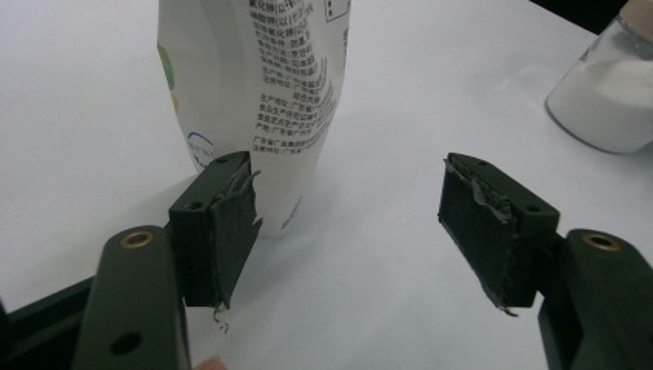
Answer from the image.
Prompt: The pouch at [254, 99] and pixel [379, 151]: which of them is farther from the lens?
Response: Pixel [379, 151] is more distant.

